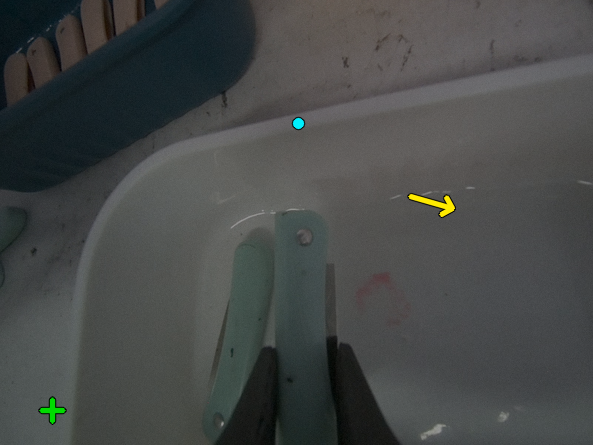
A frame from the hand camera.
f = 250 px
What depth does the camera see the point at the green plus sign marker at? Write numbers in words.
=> Seventeen centimetres.
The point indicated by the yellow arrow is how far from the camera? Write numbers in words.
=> Thirteen centimetres.
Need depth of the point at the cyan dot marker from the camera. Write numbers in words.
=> Eight centimetres.
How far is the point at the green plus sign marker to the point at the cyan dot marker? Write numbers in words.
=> Twenty-three centimetres.
